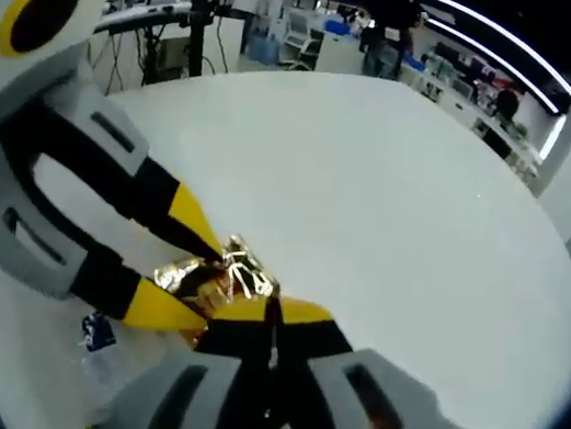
Question: Distance from camera to point 207,301: does it exceed 2 in? Yes or no?
Answer: Yes.

Question: So how far away from us is point 184,177 in this picture? (Unit: inches)
Answer: 7

Question: What distance is point 193,294 from the camera at? (Unit: inches)
Answer: 5

Question: Of the two, point 418,219 and point 290,258, which is closest to the camera?
Answer: point 290,258

Question: How far off is point 324,253 from whoever took this picture? (Unit: inches)
Answer: 6

Question: what is distance of point 292,138 to the camera
(Unit: inches)
Answer: 10

